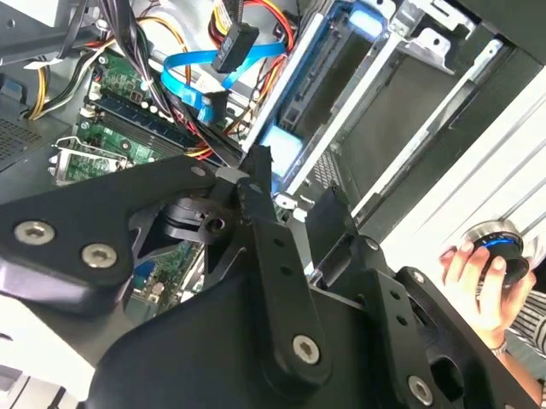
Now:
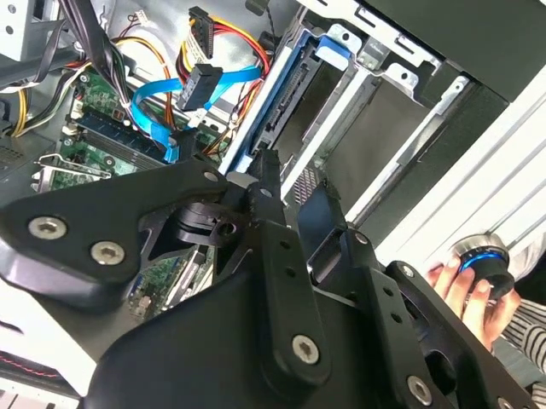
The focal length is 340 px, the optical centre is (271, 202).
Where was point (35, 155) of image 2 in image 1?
[52, 138]
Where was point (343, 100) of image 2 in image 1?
[373, 69]
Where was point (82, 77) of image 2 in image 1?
[100, 58]
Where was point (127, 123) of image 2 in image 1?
[145, 105]
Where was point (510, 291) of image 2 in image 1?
[526, 275]
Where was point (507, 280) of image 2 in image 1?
[521, 266]
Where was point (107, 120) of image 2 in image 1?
[125, 102]
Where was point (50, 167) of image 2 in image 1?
[68, 150]
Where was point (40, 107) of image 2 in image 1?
[57, 90]
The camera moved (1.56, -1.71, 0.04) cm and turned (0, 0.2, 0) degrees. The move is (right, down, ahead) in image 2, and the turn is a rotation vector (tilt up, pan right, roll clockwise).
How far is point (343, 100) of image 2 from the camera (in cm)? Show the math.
Match in image 1: (373, 69)
Lens distortion: small
Corrected for the turn = (373, 69) rotated by (0, -0.2, 0) degrees = (372, 69)
Shift in y = 69 − 100 = -31 px
Pixels from centre = 69 − 202 = -133 px
Depth = (focal length × move down − pixels from centre × move ahead) ÷ shift = (340 × (-1.71) − (-133) × 0.04) ÷ (-31) = (-581.4 − (-5.32)) ÷ (-31) = -576.08 ÷ (-31) = 18.6 cm
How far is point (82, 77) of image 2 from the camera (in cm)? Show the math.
Match in image 1: (100, 58)
Lens distortion: small
Corrected for the turn = (100, 58) rotated by (0, -0.2, 0) degrees = (99, 58)
Shift in y = 58 − 77 = -19 px
Pixels from centre = 58 − 202 = -144 px
Depth = (focal length × move down − pixels from centre × move ahead) ÷ shift = (340 × (-1.71) − (-144) × 0.04) ÷ (-19) = (-581.4 − (-5.76)) ÷ (-19) = -575.64 ÷ (-19) = 30.3 cm
